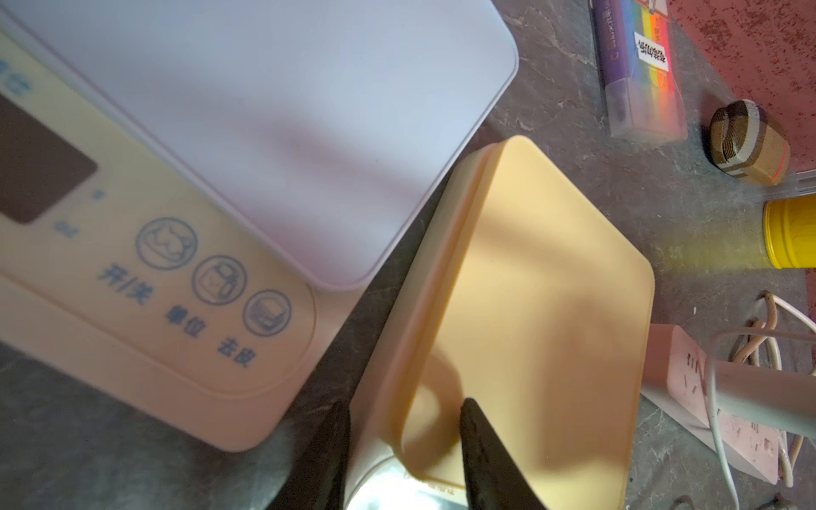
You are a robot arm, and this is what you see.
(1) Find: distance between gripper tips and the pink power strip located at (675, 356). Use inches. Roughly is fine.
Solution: 8 inches
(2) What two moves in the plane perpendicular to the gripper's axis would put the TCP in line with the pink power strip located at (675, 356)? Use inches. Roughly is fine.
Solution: right: 7 inches and down: 2 inches
